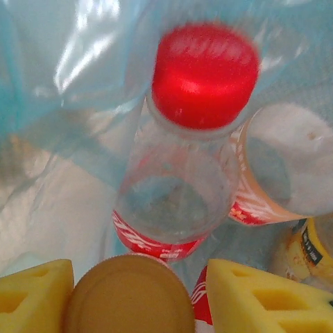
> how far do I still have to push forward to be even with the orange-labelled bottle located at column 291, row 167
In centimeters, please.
Moving straight along its axis, the tool tip reaches the level of the orange-labelled bottle located at column 291, row 167 after 5 cm.
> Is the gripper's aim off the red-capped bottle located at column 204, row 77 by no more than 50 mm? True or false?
False
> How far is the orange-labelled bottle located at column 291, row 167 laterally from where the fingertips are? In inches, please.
The left/right gap between the gripper fingers and the orange-labelled bottle located at column 291, row 167 measures 3 in to the right.
